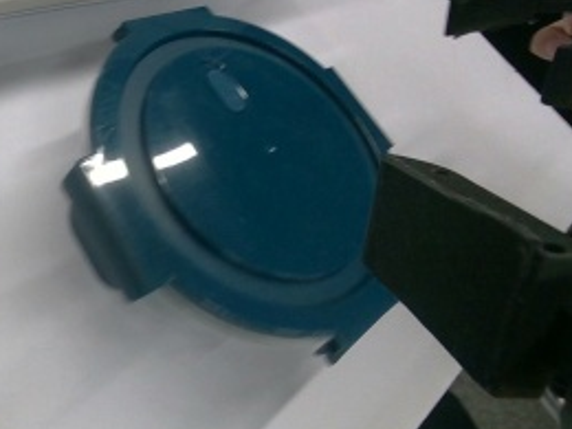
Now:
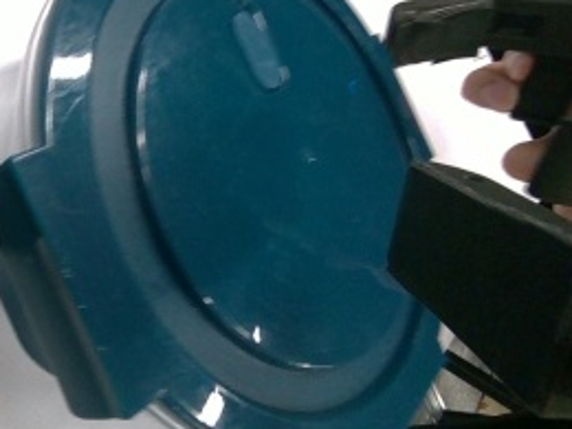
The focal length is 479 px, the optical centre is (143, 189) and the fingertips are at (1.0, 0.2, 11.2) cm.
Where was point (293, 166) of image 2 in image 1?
[258, 155]
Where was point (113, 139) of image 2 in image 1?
[134, 150]
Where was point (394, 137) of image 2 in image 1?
[351, 131]
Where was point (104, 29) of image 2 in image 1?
[124, 93]
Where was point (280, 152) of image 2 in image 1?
[247, 148]
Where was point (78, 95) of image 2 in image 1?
[111, 127]
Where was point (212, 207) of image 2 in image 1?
[204, 186]
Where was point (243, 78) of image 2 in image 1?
[216, 107]
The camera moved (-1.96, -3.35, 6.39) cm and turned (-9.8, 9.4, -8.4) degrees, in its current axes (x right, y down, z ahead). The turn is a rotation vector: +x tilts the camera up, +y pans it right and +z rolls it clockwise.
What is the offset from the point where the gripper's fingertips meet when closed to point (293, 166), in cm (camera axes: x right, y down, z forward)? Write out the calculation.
Match in image 1: (258, 155)
Lens distortion: small
Corrected for the turn = (258, 155) rotated by (9.8, -9.4, 8.4) degrees = (189, 85)
Disparity in x = 189 - 293 = -104 px
Pixels from centre = 189 - 143 = 46 px
Depth = (focal length × move right - pixels from centre × move ahead) / disparity = (479 × (-1.96) - 46 × 6.39) / (-104) = (-938.84 - 293.94) / (-104) = -1232.78 / (-104) = 11.9 cm
Right of the camera = (x - centre x) × depth / focal length = (293 - 143) × 11.9 / 479 = 3.7 cm
Down from the camera = (y - centre y) × depth / focal length = (166 - 189) × 11.9 / 479 = -0.6 cm
Offset = (right, down, depth) - fingertips = (3.7, -0.6, 11.9) - (1.0, 0.2, 11.2) = (2.7, -0.8, 0.7) cm
If I closed now, would that point be between the fingertips? maybe
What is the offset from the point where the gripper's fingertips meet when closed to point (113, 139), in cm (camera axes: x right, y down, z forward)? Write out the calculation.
Match in image 1: (134, 150)
Lens distortion: small
Corrected for the turn = (134, 150) rotated by (9.8, -9.4, 8.4) degrees = (65, 57)
Disparity in y = 57 - 139 = -82 px
Pixels from centre = 57 - 189 = -132 px
Depth = (focal length × move down - pixels from centre × move ahead) / disparity = (479 × (-3.35) - (-132) × 6.39) / (-82) = (-1604.65 - (-843.48)) / (-82) = -761.17 / (-82) = 9.3 cm
Right of the camera = (x - centre x) × depth / focal length = (113 - 143) × 9.3 / 479 = -0.6 cm
Down from the camera = (y - centre y) × depth / focal length = (139 - 189) × 9.3 / 479 = -1.0 cm
Offset = (right, down, depth) - fingertips = (-0.6, -1.0, 9.3) - (1.0, 0.2, 11.2) = (-1.6, -1.2, -1.9) cm
If I closed now, would that point be between the fingertips? maybe
